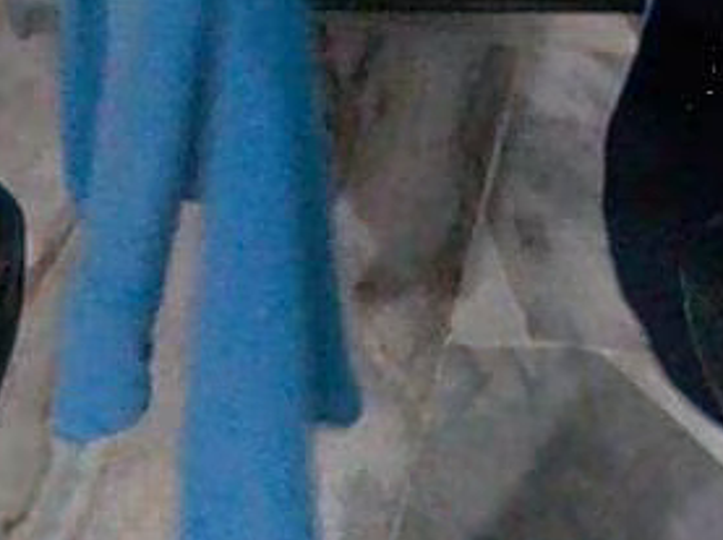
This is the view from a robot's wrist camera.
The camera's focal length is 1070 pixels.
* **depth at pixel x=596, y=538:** 29.3 inches
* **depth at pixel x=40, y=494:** 28.0 inches
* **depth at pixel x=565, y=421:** 30.7 inches
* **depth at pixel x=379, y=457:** 29.5 inches
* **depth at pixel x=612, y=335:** 32.2 inches
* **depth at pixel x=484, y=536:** 28.9 inches
